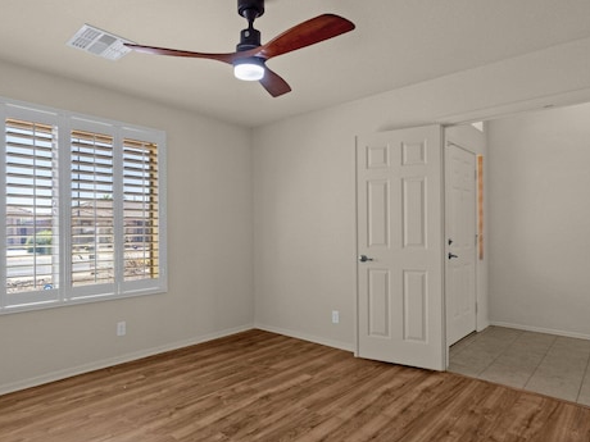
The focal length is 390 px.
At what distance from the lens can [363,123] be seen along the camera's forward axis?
4308 mm

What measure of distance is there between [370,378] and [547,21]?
9.82 feet

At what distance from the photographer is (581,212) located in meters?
4.95

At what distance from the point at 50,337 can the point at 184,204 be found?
1909mm

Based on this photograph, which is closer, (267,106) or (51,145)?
(51,145)

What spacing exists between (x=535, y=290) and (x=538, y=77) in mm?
2990

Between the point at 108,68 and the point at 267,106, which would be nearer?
the point at 108,68

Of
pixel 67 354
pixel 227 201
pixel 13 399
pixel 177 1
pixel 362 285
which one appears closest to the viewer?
pixel 177 1

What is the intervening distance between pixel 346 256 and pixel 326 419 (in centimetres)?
201

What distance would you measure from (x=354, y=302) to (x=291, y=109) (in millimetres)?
2295

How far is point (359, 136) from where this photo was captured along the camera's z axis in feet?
13.4

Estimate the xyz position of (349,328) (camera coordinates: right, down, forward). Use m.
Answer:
(0.59, 1.19, 4.38)

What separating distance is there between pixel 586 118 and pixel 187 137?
15.3 ft

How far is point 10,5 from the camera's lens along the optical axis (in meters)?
2.31

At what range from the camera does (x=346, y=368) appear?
148 inches

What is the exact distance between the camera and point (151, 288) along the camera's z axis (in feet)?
13.3

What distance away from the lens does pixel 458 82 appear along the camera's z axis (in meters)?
3.68

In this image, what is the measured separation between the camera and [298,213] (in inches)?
191

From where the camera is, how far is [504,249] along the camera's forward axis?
5.46 m

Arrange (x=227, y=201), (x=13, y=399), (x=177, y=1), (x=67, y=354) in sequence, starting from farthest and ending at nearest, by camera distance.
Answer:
(x=227, y=201) > (x=67, y=354) > (x=13, y=399) > (x=177, y=1)

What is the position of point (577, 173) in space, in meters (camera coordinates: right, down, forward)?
(3.31, -0.55, 4.99)

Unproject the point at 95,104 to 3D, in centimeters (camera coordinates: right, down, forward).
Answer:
(-193, -112, 364)
